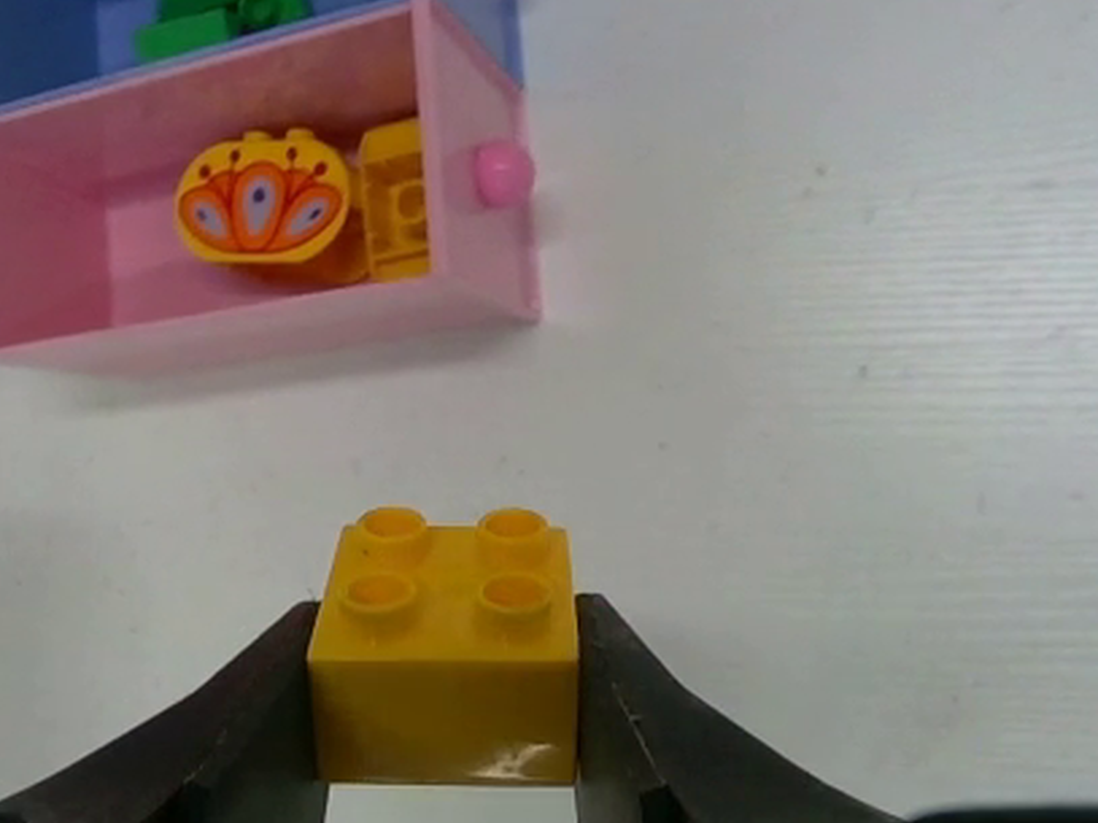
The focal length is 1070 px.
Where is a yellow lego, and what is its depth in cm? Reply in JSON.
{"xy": [446, 646], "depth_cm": 12.4}
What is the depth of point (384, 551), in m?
0.137
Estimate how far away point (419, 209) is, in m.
0.327
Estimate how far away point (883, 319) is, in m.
0.298
